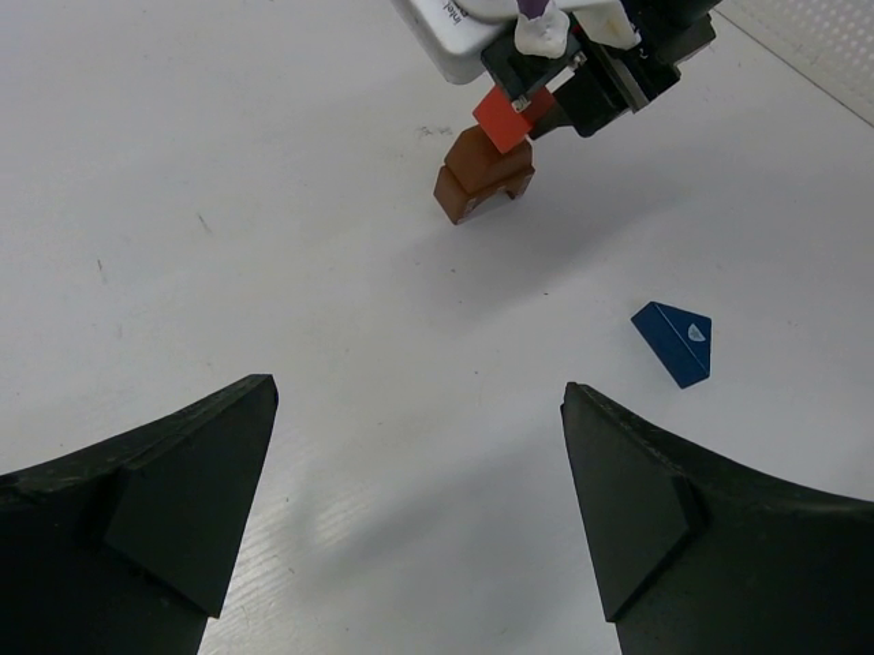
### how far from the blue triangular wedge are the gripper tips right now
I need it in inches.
9

